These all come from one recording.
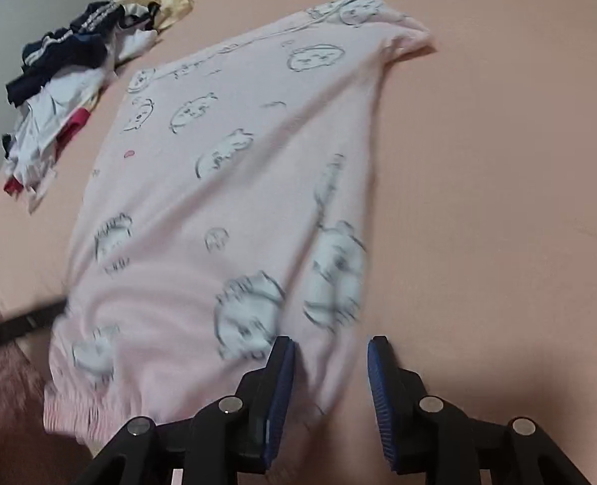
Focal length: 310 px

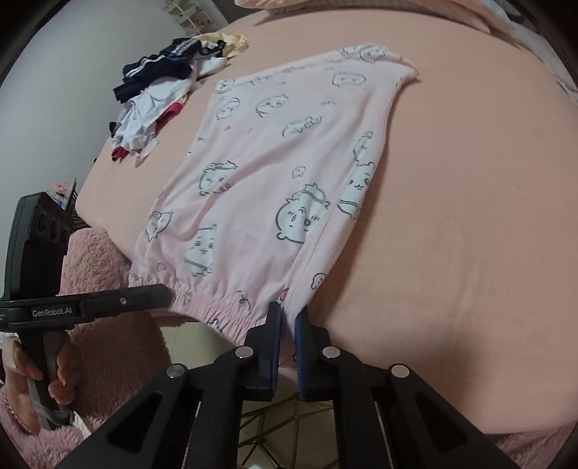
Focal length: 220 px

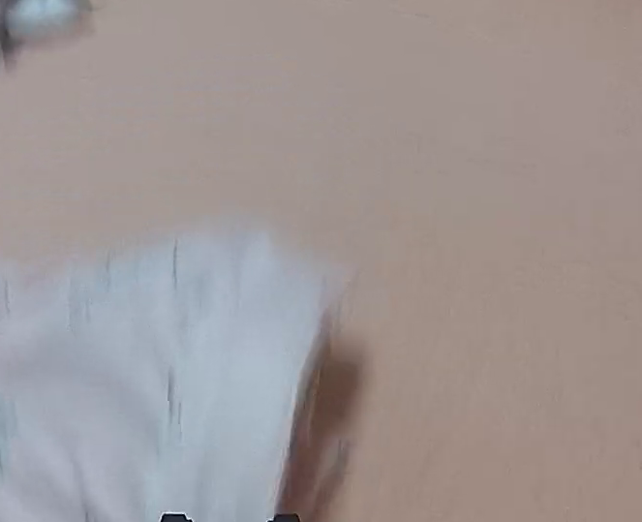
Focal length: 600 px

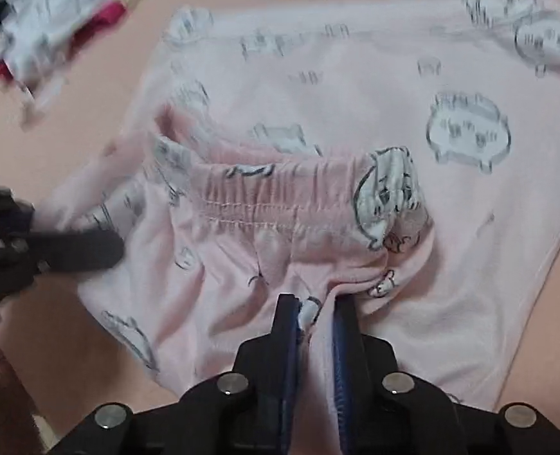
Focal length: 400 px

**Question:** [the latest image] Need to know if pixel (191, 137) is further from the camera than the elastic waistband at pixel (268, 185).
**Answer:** Yes.

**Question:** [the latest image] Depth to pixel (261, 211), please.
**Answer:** 12.5 centimeters.

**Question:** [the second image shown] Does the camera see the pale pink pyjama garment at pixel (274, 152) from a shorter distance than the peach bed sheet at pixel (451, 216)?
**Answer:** No.

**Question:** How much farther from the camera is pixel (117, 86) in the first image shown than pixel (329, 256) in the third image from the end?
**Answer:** 22.9 centimeters.

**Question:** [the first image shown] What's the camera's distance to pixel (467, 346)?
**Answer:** 10.3 centimeters.

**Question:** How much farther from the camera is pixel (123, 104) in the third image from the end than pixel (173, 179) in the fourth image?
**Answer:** 22.8 centimeters.

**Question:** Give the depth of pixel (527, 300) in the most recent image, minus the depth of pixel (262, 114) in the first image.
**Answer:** -6.1 centimeters.

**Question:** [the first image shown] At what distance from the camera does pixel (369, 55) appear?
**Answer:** 17.7 centimeters.

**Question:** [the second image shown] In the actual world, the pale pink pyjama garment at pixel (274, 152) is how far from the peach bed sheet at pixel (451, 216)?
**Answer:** 14.8 centimeters.

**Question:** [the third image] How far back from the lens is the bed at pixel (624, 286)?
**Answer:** 25.0 centimeters.

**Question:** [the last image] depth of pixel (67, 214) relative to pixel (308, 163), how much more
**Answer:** 5.0 centimeters.

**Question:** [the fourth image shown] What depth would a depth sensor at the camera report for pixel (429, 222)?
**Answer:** 12.6 centimeters.

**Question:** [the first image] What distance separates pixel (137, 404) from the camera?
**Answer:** 12.1 centimeters.

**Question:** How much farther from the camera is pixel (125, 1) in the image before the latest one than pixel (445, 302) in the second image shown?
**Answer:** 35.9 centimeters.

